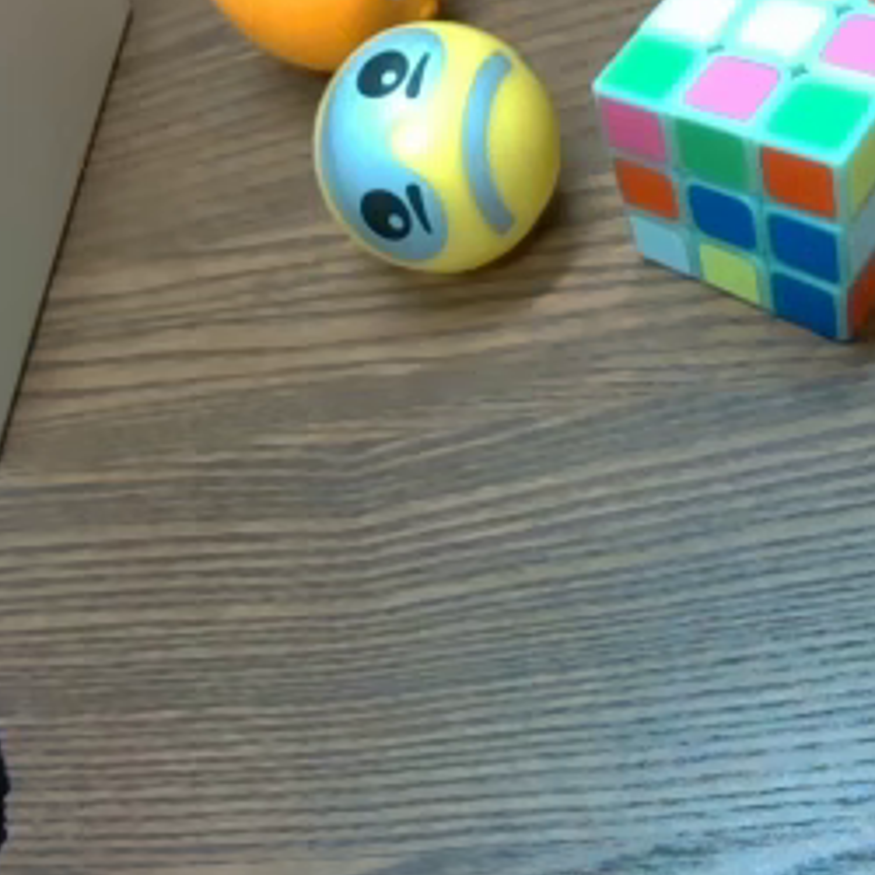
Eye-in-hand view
Prompt: To tow the yellow ball over to the colour cube seen at (785,92), which way should the robot drag it, left or right?
Response: right

Prompt: Suppose the colour cube seen at (785,92) gets towed away from the yellow ball. Which side of the colour cube seen at (785,92) is at the back, left or right?
Response: left

